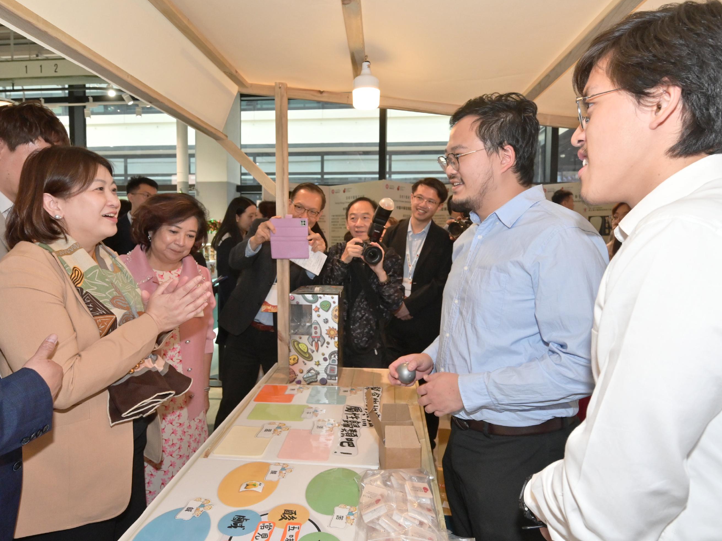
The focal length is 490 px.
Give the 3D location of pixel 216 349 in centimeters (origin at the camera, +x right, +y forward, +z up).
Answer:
(-204, 674, -111)

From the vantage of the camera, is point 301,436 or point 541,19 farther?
point 541,19

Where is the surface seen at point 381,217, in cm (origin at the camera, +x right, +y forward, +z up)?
(10, 269, 29)

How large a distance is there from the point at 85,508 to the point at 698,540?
1.41 metres

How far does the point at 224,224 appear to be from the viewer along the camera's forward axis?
412cm

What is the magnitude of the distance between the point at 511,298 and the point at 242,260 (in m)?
1.83

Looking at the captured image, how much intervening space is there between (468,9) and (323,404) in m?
1.85

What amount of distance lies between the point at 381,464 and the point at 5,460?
103 centimetres

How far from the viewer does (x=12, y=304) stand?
1229mm

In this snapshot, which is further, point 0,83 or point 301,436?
point 0,83

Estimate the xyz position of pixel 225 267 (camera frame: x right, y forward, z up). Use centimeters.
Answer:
(-111, 391, 2)

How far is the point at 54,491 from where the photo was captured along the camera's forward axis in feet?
4.23

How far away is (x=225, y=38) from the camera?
2.48 m

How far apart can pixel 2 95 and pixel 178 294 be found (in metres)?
7.96

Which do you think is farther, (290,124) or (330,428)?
(290,124)

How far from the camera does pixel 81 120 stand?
273 inches

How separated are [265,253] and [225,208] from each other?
4226 millimetres

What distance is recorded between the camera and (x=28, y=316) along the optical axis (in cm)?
123

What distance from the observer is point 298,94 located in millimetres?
3042

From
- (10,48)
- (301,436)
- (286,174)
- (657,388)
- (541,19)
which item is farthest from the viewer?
(10,48)

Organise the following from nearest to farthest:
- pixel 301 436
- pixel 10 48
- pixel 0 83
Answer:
1. pixel 301 436
2. pixel 10 48
3. pixel 0 83

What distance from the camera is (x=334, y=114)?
6832mm

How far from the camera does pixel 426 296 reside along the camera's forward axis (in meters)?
3.07
